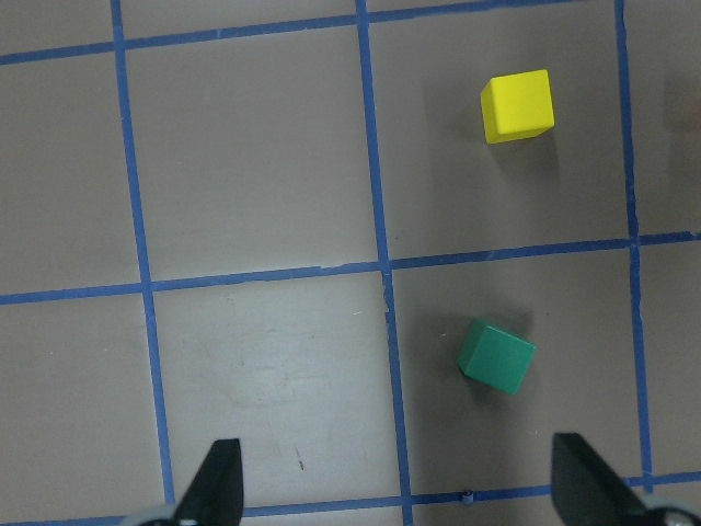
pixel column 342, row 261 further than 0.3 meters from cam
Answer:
Yes
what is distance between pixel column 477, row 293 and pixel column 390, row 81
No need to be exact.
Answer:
Close to 0.22 meters.
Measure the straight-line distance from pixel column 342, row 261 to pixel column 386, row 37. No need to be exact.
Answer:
0.22 meters or so.
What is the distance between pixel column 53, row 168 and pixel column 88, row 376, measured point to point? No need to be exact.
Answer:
Estimated: 0.21 meters.
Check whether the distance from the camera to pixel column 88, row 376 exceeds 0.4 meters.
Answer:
Yes
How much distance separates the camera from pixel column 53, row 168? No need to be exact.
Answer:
Around 0.50 meters.
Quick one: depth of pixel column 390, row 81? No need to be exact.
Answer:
About 0.49 meters.
